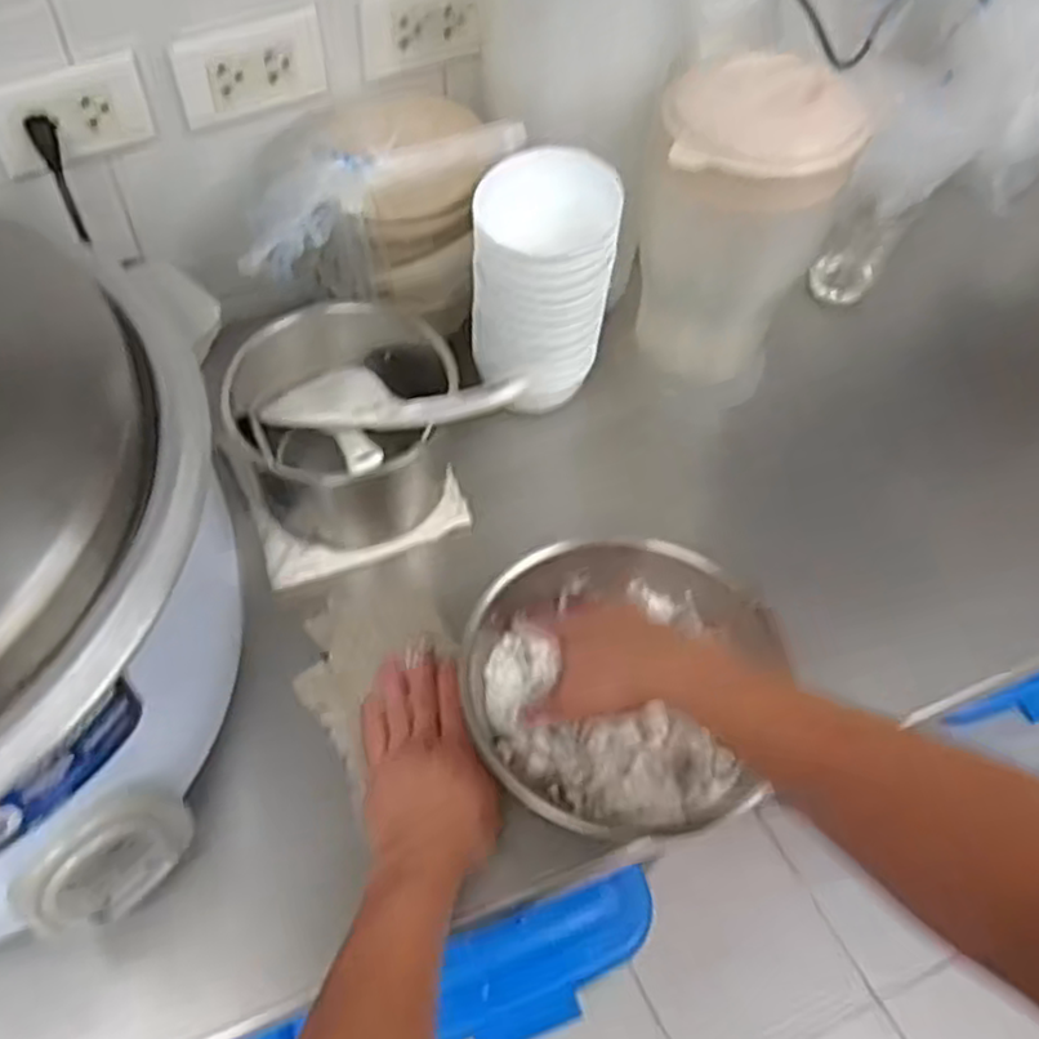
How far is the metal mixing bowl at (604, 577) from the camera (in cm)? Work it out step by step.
Edges: (461, 668), (789, 668)
True span ≈ 21.5 cm
Apparent span = 789 − 461 = 328 px
Focal length ≈ 900 px
Distance = focal length × true span ÷ apparent span = 900 × 21.5 ÷ 328 = 59.0 cm
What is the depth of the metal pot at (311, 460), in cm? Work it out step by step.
Edges: (339, 301), (339, 550)
True span ≈ 19.8 cm
Apparent span = 550 − 301 = 249 px
Distance = focal length × true span ÷ apparent span = 900 × 19.8 ÷ 249 = 71.6 cm
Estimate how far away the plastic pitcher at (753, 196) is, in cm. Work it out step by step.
Edges: (798, 54), (655, 367)
True span ≈ 27.0 cm
Apparent span = √((798 − 655)² + (367 − 54)²) = 344 px
Distance = focal length × true span ÷ apparent span = 900 × 27.0 ÷ 344 = 70.6 cm
